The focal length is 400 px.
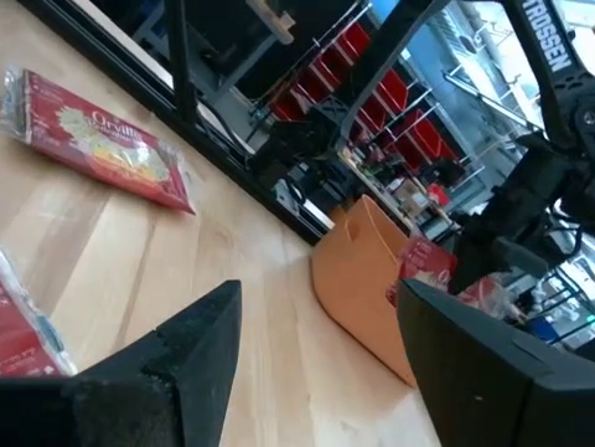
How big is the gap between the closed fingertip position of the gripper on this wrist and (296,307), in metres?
0.361

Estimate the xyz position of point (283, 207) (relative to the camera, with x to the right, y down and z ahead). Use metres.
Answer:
(-0.022, -0.023, 0.597)

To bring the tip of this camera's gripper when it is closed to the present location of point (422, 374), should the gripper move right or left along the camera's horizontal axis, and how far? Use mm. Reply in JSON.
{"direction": "right", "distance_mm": 23}

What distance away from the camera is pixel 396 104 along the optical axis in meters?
4.418

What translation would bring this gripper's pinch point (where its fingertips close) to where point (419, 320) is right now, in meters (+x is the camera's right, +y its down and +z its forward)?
(0.022, 0.003, -0.017)

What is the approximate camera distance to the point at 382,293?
0.479 metres

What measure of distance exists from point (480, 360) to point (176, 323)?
0.055 meters

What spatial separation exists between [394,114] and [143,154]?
4395 millimetres

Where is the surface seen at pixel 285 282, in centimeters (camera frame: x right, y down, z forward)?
(-1.5, 7.1, 48.5)

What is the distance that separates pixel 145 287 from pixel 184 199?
0.397ft

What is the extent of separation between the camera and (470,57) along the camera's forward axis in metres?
4.386

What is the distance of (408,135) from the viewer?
14.894 feet

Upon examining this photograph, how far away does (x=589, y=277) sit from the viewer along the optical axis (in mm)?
4130

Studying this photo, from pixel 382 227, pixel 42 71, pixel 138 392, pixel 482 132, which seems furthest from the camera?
pixel 482 132

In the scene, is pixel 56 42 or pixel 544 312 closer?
pixel 56 42

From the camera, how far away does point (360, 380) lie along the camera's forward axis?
47.1cm

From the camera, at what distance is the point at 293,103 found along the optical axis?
3.560m

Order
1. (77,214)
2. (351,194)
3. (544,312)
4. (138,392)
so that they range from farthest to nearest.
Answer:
(544,312)
(351,194)
(77,214)
(138,392)

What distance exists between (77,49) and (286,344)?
1.311 feet

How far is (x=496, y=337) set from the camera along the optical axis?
0.072 meters

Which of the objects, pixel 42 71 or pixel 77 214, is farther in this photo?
pixel 42 71

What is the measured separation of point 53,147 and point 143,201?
9.0 cm

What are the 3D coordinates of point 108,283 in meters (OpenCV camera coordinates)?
(-0.128, 0.041, 0.265)

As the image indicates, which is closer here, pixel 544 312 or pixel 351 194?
pixel 351 194

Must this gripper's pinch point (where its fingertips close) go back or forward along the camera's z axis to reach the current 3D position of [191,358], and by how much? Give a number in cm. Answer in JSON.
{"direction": "back", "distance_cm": 4.6}

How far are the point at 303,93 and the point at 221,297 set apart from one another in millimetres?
3855

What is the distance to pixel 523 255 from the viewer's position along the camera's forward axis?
0.428 metres
